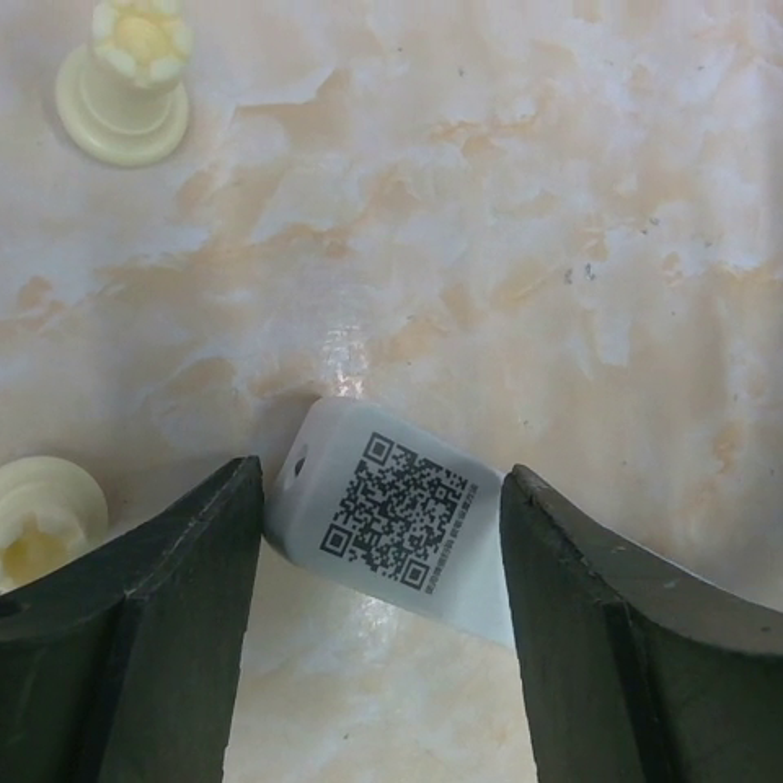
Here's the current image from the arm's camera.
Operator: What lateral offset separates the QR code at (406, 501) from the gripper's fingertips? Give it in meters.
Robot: right: 0.006
